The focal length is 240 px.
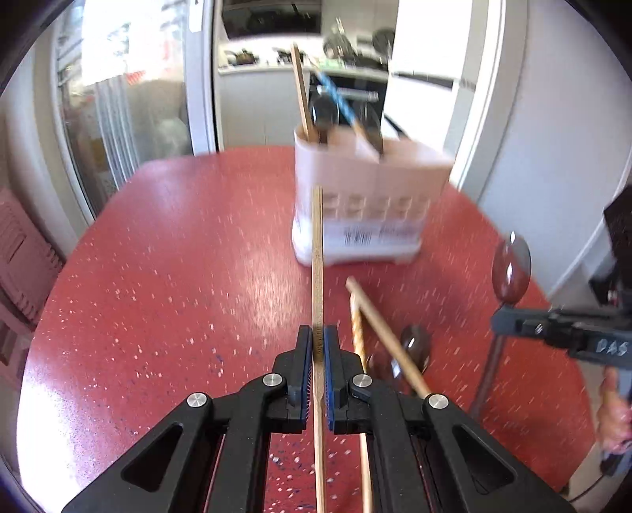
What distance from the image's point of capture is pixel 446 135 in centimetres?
54.4

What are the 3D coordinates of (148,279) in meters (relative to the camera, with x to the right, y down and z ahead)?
(-0.210, 0.013, 0.248)

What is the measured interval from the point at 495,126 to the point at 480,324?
465 millimetres

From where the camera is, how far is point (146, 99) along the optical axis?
45.4cm

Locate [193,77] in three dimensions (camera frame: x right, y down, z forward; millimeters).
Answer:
(-296, -453, 382)

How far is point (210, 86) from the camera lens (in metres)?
0.413

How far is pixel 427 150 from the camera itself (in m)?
0.236

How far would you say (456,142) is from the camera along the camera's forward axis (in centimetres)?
55.0

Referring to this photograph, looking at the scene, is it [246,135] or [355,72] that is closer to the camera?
[355,72]

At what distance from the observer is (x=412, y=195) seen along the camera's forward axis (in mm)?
221

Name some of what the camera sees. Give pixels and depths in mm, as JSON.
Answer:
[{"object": "red table", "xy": [178, 296], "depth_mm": 238}, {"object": "pale utensil holder", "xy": [367, 205], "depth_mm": 225}, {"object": "plain wooden chopstick", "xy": [316, 252], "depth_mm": 140}]

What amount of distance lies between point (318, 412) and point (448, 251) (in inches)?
11.85

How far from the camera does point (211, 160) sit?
0.487m

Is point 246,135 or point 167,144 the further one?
point 246,135

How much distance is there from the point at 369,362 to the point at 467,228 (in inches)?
12.42

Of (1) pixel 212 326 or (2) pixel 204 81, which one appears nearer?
(1) pixel 212 326

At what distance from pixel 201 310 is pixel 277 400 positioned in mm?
187

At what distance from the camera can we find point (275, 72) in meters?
1.364
